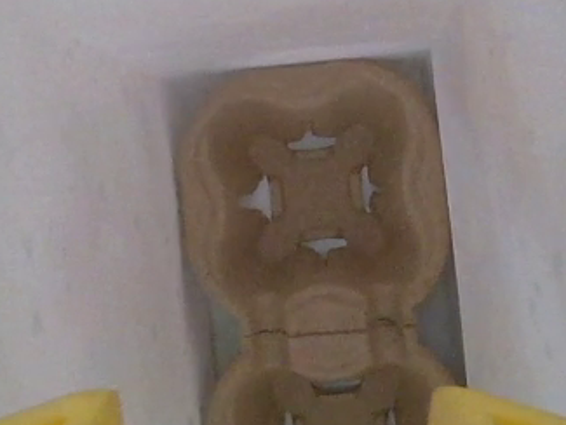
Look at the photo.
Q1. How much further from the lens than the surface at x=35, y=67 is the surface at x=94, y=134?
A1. Around 3.7 cm

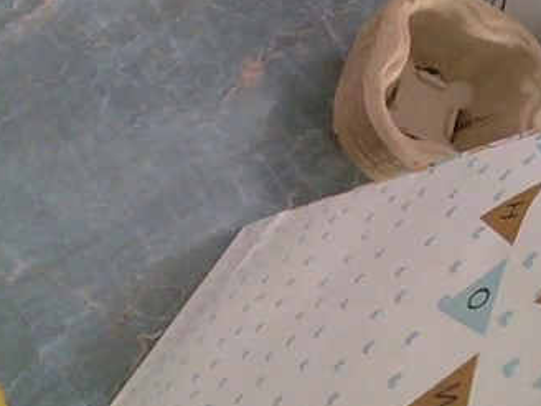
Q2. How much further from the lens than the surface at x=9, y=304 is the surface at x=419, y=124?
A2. Around 5.4 cm

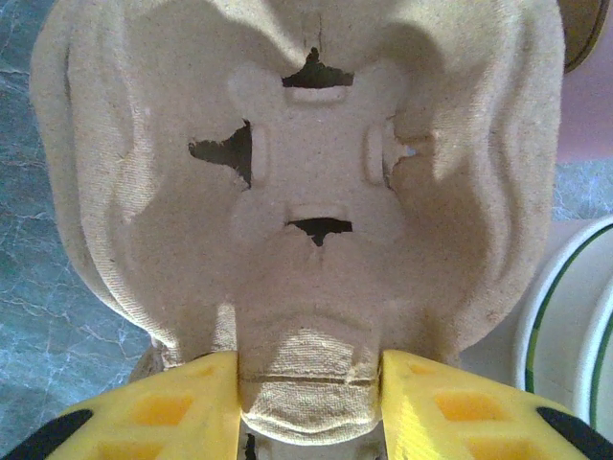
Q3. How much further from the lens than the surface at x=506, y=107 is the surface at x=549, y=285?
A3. Around 3.0 cm

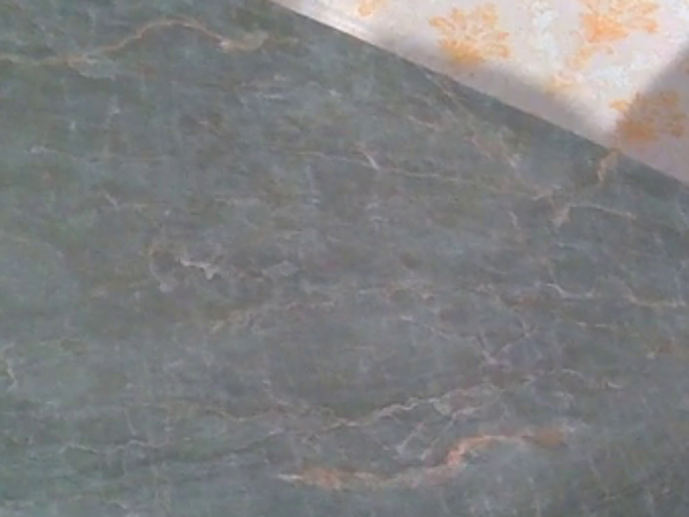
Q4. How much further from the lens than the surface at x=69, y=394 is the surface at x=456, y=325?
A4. Around 9.7 cm

